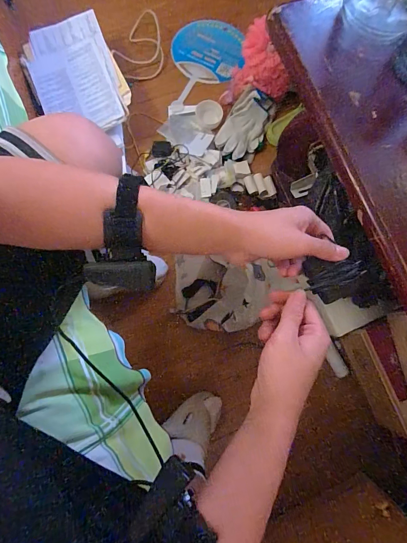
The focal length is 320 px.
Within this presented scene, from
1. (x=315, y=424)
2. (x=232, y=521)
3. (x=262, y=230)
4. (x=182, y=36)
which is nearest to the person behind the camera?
(x=232, y=521)

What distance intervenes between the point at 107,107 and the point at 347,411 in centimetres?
104.5

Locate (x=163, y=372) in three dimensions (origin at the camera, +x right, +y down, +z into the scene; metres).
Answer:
(-0.101, 0.269, 0.880)

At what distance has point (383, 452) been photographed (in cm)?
69.1

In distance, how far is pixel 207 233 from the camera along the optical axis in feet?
1.074

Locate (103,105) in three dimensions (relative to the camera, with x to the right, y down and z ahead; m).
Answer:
(-0.281, -0.479, 0.933)

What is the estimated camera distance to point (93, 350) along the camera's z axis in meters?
0.549

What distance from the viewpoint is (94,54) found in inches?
36.99

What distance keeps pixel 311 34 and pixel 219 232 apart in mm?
453

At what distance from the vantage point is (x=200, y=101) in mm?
1036

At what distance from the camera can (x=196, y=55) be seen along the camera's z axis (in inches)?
42.43

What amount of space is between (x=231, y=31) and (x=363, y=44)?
0.752 m

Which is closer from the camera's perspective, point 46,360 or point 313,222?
point 313,222

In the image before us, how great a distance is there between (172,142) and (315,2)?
569 millimetres

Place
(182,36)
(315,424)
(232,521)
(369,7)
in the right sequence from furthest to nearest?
(182,36), (315,424), (369,7), (232,521)

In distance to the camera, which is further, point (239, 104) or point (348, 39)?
point (239, 104)

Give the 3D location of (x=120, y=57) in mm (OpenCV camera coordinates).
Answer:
(-261, -686, 1033)

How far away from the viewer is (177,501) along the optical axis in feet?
0.995

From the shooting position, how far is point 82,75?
94.8cm

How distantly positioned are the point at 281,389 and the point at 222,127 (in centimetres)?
91.1

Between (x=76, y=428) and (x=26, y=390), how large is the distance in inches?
3.51

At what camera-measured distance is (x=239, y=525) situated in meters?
0.262

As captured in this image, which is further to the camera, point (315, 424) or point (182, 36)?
point (182, 36)
